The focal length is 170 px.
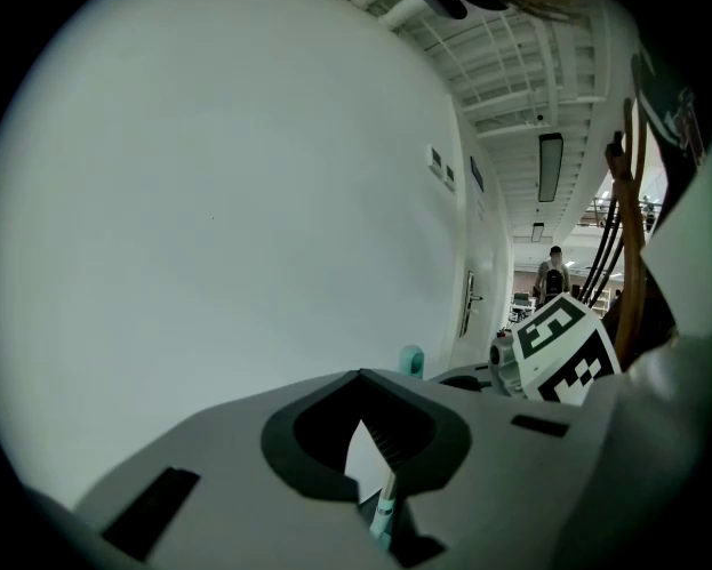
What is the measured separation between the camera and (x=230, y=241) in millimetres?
183

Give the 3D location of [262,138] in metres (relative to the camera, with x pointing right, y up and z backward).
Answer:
(-0.134, 0.207, -0.183)

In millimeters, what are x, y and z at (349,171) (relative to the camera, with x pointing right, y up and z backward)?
(-13, 208, -282)

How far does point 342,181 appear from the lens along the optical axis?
276 mm

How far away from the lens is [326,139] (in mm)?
245

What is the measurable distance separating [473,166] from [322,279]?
3.810 feet

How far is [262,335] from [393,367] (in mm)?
343

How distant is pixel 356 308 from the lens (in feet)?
1.057

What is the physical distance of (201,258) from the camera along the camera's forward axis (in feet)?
0.536

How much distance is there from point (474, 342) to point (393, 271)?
1.067 m

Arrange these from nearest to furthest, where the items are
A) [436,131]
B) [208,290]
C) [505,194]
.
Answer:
[208,290] < [436,131] < [505,194]

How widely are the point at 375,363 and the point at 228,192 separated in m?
0.415

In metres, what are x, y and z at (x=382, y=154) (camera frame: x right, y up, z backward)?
(0.058, 0.294, -0.330)

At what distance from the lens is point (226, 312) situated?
187 mm

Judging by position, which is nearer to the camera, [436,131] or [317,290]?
[317,290]

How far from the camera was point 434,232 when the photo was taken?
500 mm

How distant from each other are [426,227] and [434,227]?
53mm

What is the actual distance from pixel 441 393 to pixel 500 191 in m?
2.869

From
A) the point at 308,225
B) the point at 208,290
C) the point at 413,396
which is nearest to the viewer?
the point at 413,396

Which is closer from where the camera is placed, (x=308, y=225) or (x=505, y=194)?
(x=308, y=225)

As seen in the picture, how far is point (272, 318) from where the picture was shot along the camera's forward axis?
0.226m

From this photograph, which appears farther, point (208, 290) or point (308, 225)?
point (308, 225)

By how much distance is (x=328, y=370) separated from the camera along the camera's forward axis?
0.294m
